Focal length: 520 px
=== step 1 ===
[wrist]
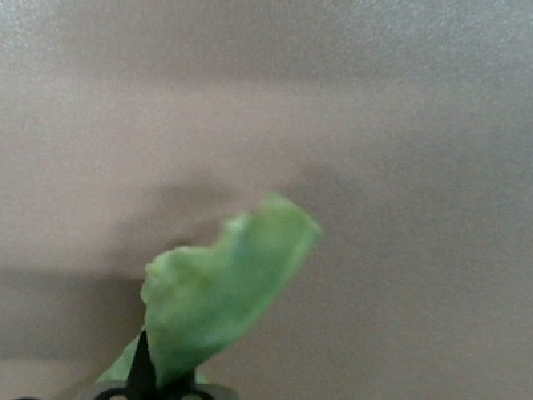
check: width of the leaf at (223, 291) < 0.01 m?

No.

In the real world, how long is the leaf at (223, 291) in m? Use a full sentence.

At its longest, the leaf at (223, 291) measures roughly 0.057 m.

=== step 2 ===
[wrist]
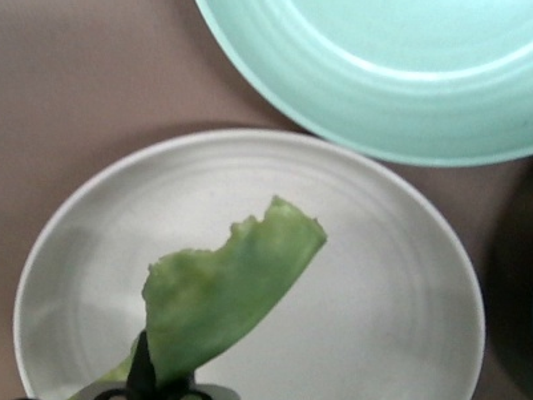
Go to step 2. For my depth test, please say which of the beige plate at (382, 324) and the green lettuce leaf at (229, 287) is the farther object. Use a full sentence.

Of the pair the beige plate at (382, 324) and the green lettuce leaf at (229, 287), the one farther out is the beige plate.

